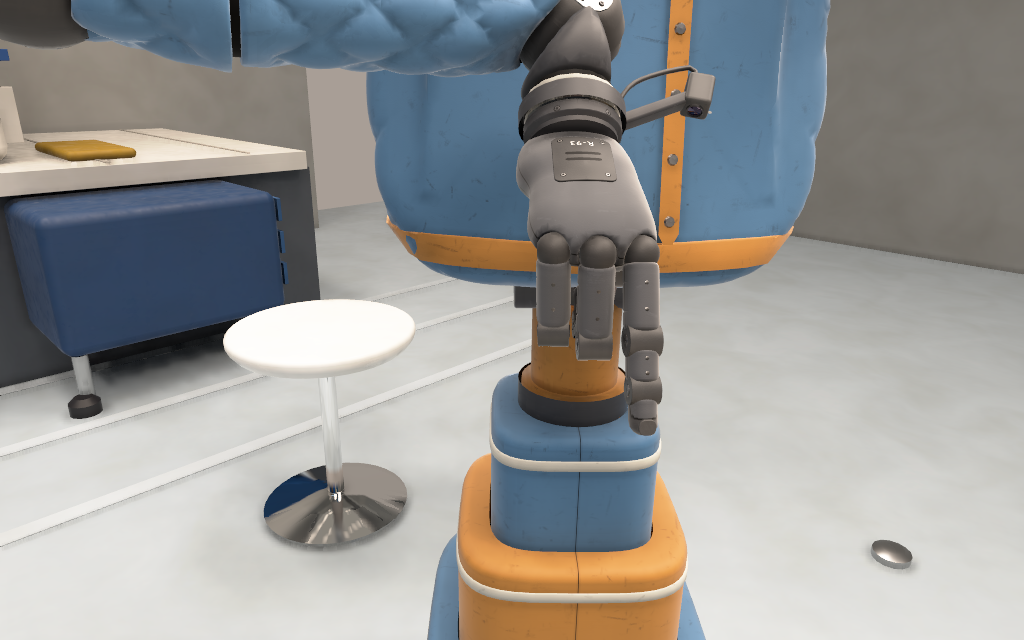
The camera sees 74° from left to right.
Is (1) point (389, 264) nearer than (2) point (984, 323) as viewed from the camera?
No

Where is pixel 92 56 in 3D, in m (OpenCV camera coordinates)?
(-2.398, -1.507, 3.919)

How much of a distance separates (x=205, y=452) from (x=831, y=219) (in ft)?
14.597

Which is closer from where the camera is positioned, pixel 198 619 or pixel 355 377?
pixel 198 619

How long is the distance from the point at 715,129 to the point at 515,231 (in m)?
0.188

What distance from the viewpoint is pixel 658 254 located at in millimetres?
350

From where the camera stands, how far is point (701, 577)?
162.0 centimetres

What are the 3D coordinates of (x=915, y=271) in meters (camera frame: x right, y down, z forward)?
(2.502, -0.301, 4.251)

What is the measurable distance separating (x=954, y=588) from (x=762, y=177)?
149.3cm

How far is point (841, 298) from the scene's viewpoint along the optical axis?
370.5 centimetres

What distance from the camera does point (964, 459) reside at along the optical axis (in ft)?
7.026

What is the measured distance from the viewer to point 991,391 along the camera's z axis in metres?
2.615

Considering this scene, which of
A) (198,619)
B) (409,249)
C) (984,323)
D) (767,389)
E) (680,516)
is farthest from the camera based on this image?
(984,323)

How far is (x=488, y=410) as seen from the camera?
7.920ft

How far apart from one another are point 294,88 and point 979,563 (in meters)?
4.687

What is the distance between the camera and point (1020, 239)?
4187mm

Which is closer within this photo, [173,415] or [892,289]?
[173,415]

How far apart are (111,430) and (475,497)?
189.4 centimetres

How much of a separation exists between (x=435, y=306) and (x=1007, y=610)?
8.424 feet

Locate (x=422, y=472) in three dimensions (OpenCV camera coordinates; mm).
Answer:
(-265, 452, 2033)

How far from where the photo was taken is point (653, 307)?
0.347 m

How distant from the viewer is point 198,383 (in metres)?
2.593

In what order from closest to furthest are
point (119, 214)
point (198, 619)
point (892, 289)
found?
point (198, 619) < point (119, 214) < point (892, 289)
